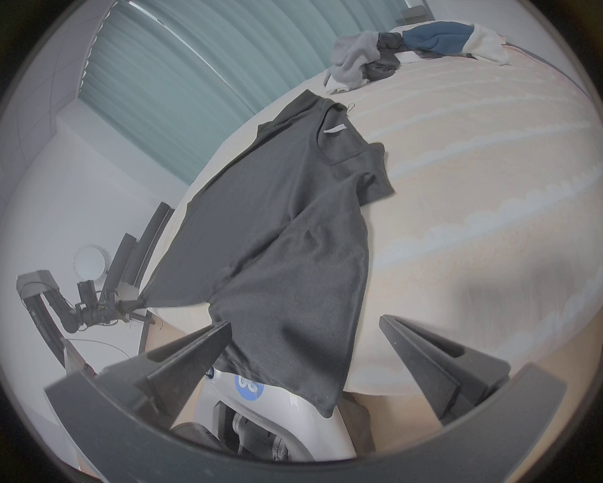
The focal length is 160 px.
Which is closer to where the photo was taken from, point (x=356, y=195) or point (x=222, y=188)?
Options: point (x=356, y=195) | point (x=222, y=188)
point (x=356, y=195)

If you measured from the camera, would point (x=316, y=143) or point (x=382, y=206) be closer?
Options: point (x=382, y=206) | point (x=316, y=143)
point (x=382, y=206)

how far away is point (x=289, y=269) from point (x=222, y=188)
Options: 70 centimetres | 144 centimetres | 298 centimetres | 34 centimetres
34 centimetres

